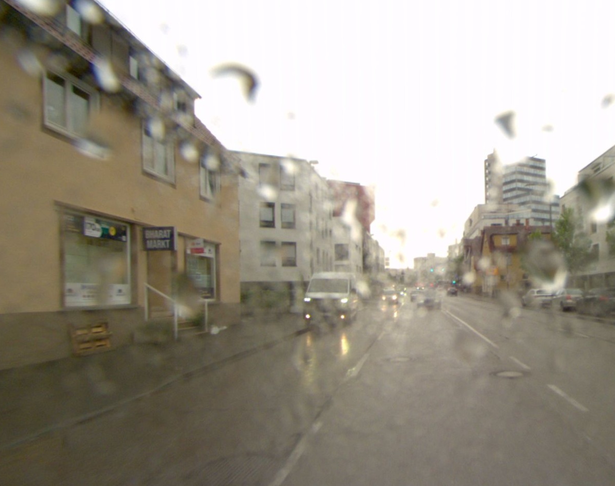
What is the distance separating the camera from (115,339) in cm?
1383

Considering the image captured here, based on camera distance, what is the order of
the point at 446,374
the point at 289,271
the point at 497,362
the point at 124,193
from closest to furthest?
the point at 446,374 < the point at 497,362 < the point at 124,193 < the point at 289,271

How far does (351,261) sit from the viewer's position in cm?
6439

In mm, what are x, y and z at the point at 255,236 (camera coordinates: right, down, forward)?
(-3094, -338, 35634)

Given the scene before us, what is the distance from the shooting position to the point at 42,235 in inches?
467

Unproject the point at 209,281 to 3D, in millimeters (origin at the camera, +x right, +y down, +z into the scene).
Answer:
(-3611, 1642, 20593)

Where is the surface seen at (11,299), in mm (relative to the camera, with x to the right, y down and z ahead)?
(-5516, 1204, 10953)

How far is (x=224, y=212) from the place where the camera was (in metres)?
21.2

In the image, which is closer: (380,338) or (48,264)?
(48,264)

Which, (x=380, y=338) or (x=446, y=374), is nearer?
(x=446, y=374)

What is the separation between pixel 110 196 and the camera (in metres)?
14.2

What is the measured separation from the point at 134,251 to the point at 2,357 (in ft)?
15.7

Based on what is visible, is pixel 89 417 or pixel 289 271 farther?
pixel 289 271

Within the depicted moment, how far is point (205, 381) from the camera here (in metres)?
9.88

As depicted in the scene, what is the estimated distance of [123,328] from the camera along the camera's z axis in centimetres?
1420

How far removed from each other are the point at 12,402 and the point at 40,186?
4992 mm

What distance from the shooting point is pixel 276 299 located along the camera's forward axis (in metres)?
31.0

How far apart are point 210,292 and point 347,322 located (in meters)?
5.79

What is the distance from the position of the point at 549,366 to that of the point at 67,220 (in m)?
11.5

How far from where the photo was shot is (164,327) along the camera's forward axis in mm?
14441

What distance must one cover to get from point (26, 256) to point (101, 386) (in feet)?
11.4

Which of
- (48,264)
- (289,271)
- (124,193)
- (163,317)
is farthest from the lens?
(289,271)

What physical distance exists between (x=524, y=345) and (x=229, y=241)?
13.4m
